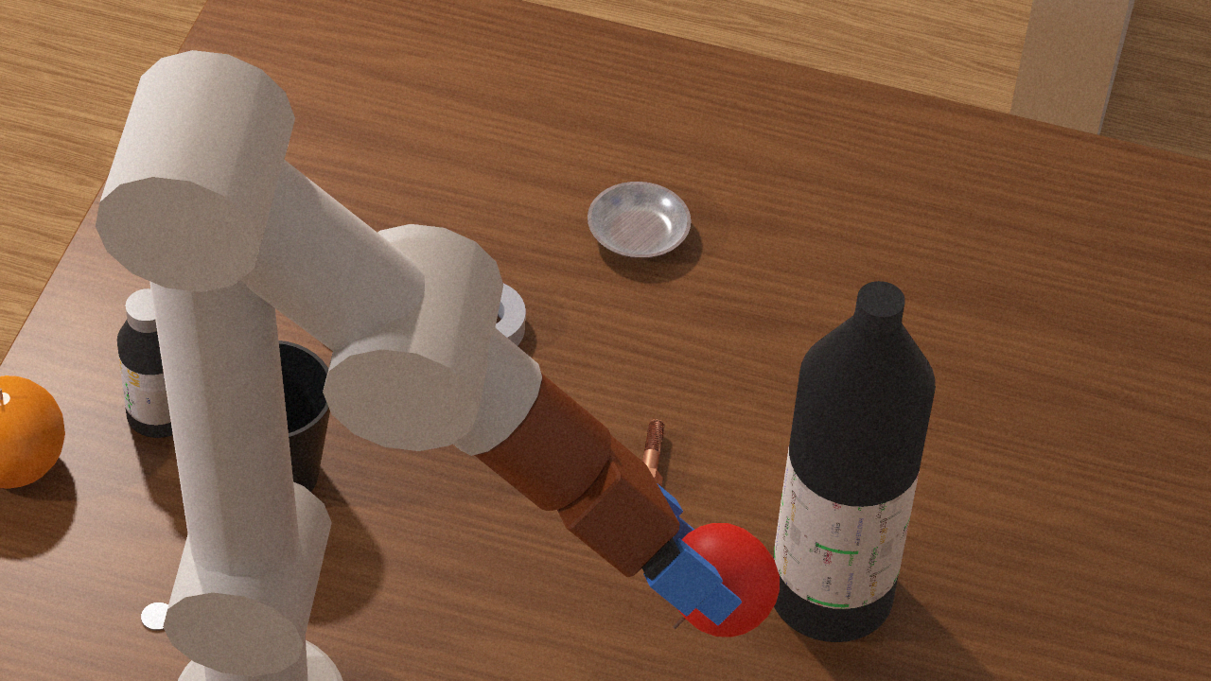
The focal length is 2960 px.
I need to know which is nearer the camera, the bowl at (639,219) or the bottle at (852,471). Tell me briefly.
Looks like the bottle.
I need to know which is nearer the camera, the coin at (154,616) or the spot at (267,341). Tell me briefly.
Looks like the spot at (267,341).
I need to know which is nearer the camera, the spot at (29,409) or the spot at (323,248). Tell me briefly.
Looks like the spot at (323,248).
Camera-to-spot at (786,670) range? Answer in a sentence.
Its depth is about 204 cm.
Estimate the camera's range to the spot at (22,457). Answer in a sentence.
The depth is 207 cm.
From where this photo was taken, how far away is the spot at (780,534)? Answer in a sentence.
I'd estimate 202 cm.
